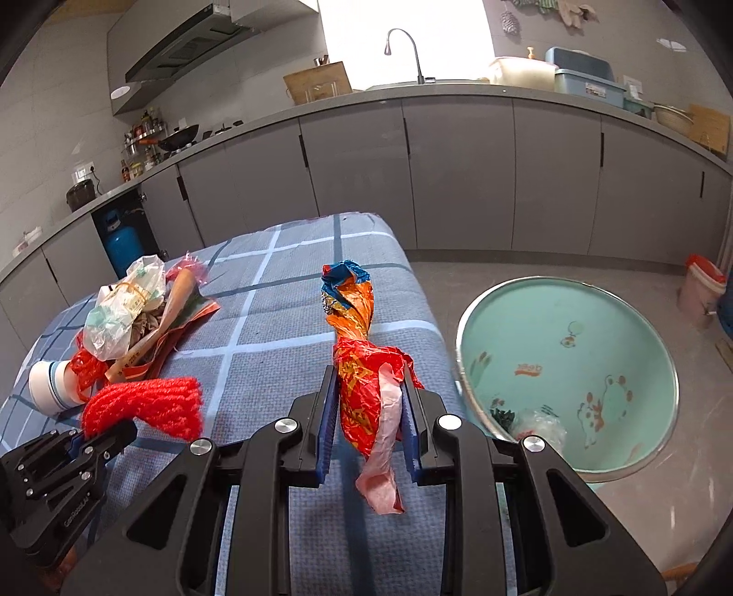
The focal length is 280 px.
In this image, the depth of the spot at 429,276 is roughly 121.5 centimetres.
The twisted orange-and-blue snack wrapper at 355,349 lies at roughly 12.1 centimetres from the camera.
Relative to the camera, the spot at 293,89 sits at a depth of 123.6 centimetres.
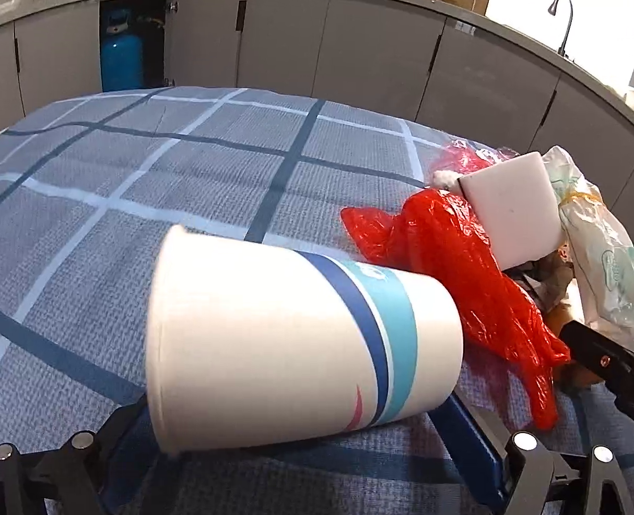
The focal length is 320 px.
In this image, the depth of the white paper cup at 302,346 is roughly 7.0 centimetres.
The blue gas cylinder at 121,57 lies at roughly 112.9 centimetres from the camera.
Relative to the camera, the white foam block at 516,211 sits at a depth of 15.1 centimetres.
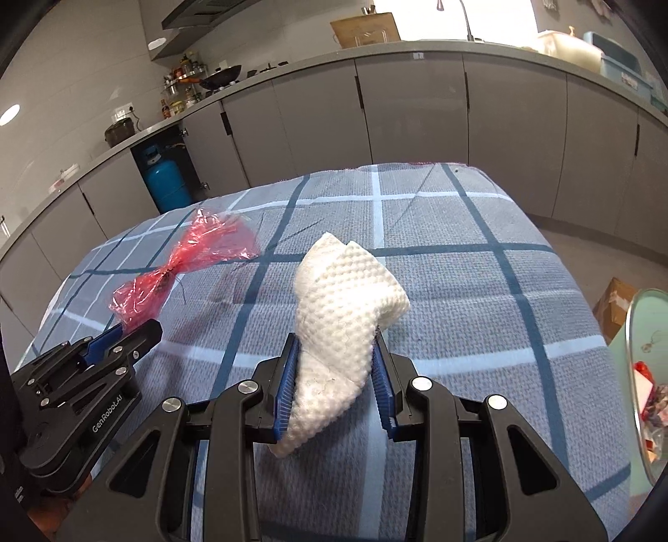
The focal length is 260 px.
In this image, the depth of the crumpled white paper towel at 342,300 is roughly 11.0 centimetres.
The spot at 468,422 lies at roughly 6.1 centimetres from the camera.
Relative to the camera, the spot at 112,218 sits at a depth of 107.8 centimetres.
